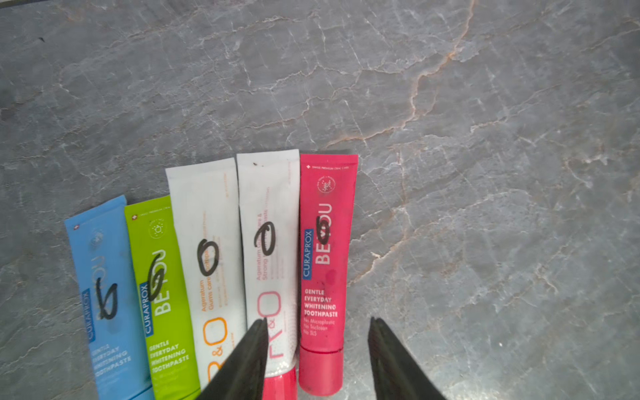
Q1. how far between the green tube seen at (163,311) and the bare table seen at (485,173)
Roughly is fine.
A1. roughly 26 cm

Q2. Let me know whether the bare table seen at (485,173) is farther from the camera than 12 cm.
A2. yes

Q3. Is the red tube seen at (327,249) less than 34 cm from the camera?
A3. yes

Q4. Is the red cap seen at (281,387) or the blue tube seen at (103,249) the nearer one?
A4. the red cap

